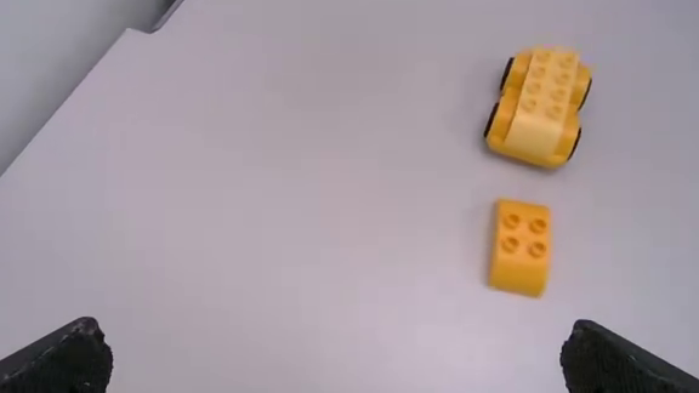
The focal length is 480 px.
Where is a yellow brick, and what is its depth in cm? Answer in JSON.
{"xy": [521, 243], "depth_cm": 29.3}
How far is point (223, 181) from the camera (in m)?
0.352
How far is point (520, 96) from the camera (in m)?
0.334
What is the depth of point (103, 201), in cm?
35.0
